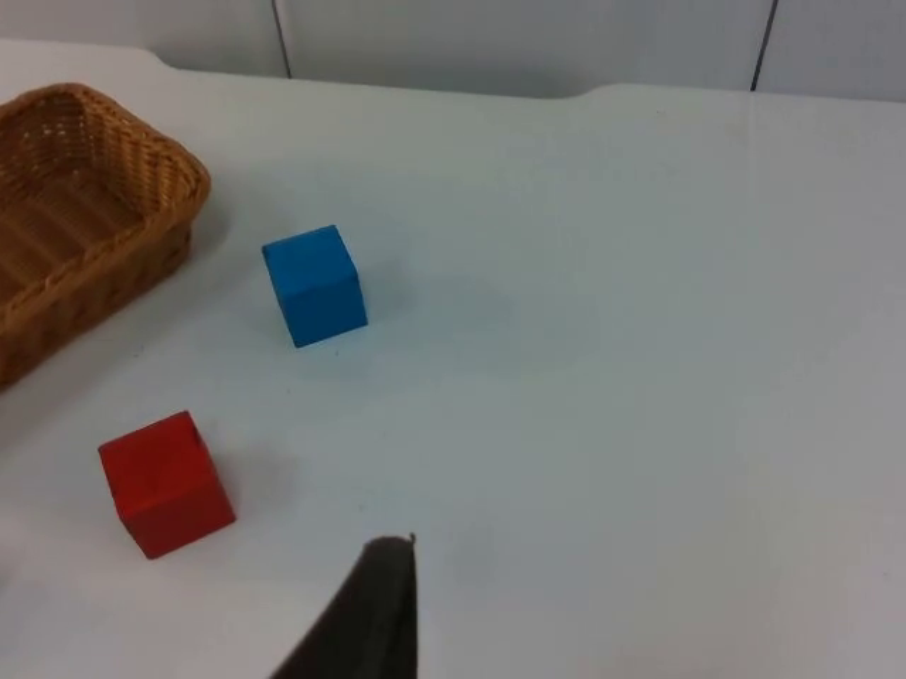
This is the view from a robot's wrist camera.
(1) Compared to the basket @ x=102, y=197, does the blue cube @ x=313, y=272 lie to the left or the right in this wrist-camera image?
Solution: right
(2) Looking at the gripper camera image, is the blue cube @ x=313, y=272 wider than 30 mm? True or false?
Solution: true
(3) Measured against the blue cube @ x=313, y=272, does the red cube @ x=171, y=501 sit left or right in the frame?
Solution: left
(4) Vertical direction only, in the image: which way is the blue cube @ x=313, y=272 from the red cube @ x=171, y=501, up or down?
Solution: up
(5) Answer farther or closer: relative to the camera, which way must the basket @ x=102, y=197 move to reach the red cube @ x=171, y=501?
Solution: closer
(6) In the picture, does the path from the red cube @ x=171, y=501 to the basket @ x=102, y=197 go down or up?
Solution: up
